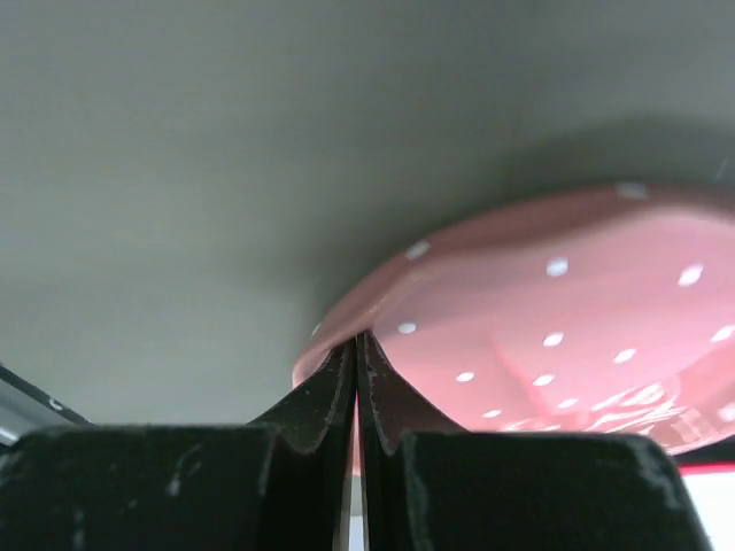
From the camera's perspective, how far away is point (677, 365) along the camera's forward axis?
0.180m

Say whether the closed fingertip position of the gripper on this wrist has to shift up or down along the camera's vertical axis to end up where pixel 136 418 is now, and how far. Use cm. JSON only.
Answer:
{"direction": "down", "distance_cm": 4.5}

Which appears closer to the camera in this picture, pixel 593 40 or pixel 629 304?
pixel 593 40

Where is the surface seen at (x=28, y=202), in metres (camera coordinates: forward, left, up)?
(0.109, 0.083, 0.019)

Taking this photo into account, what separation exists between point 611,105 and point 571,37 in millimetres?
20

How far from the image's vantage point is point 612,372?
0.179 metres

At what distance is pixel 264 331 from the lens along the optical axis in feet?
0.518

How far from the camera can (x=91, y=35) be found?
0.080 m

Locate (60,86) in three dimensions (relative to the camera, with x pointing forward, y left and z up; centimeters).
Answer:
(8.7, 6.0, 3.8)

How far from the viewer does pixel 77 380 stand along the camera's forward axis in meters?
0.178

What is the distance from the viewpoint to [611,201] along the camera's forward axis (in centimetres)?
12.0

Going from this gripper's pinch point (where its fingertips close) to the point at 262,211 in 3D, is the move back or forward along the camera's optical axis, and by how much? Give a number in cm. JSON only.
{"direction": "back", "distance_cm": 3.4}

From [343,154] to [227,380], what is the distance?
11.9cm

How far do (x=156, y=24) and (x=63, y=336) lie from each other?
12.0cm

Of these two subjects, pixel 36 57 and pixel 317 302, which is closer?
pixel 36 57

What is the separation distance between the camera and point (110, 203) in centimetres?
11.0

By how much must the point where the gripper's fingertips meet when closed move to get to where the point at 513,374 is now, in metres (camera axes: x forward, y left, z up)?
(0.025, -0.060, -0.017)

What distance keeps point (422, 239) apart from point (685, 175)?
6.9 centimetres

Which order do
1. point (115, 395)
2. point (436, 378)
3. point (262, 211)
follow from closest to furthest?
point (262, 211) → point (436, 378) → point (115, 395)

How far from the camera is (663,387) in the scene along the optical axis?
0.193 m

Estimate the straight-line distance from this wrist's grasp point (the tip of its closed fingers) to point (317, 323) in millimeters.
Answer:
16

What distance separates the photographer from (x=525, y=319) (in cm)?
15.0

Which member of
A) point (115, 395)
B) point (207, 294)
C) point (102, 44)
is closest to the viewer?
point (102, 44)

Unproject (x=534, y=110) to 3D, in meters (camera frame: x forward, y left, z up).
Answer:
(0.097, -0.036, 0.037)

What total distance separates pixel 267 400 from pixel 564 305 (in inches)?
5.12

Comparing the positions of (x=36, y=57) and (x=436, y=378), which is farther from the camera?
(x=436, y=378)

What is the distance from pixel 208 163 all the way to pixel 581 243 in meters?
0.101
